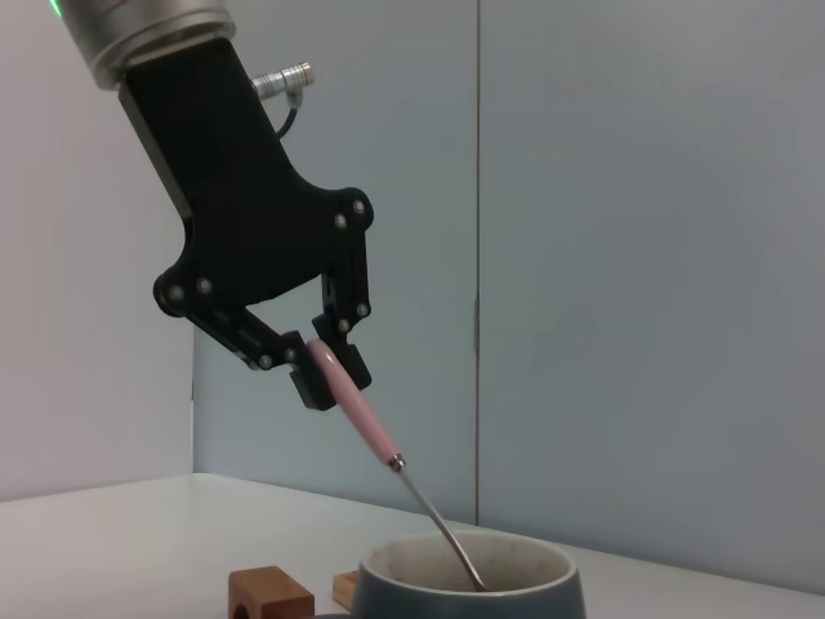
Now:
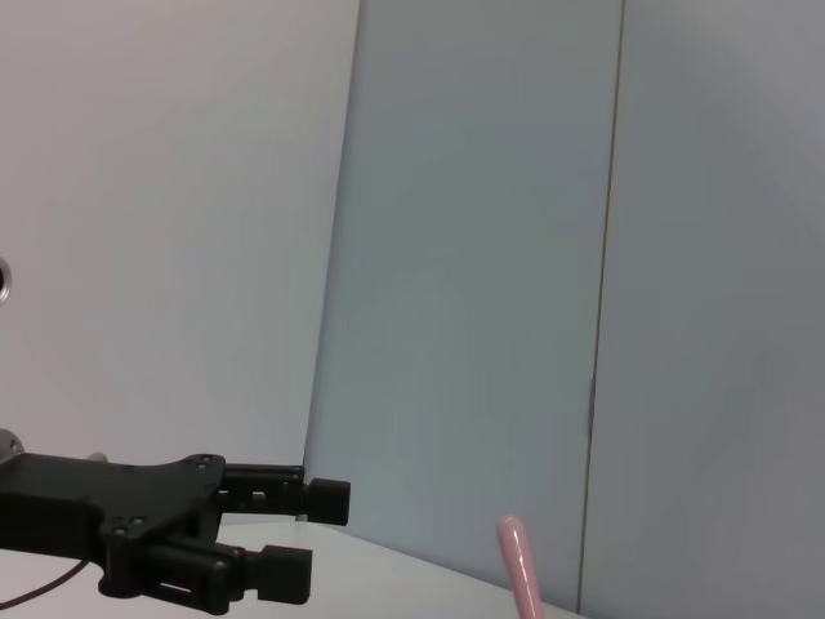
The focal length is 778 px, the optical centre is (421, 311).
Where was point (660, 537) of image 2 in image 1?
[548, 442]
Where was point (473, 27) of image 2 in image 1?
out of view
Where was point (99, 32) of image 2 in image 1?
out of view
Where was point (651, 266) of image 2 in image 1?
[524, 182]
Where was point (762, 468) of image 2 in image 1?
[637, 367]
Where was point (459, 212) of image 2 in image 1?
[330, 140]
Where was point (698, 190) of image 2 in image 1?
[563, 102]
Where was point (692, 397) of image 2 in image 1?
[570, 307]
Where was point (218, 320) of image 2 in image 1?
[81, 272]
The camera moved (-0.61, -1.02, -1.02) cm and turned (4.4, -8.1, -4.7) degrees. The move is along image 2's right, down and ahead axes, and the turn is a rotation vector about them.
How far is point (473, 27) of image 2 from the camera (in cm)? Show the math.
Same point in image 1: out of view, so can't triangulate
Depth ≈ 86.5 cm
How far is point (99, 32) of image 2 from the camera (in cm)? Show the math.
Same point in image 1: out of view, so can't triangulate
Depth ≈ 76.5 cm
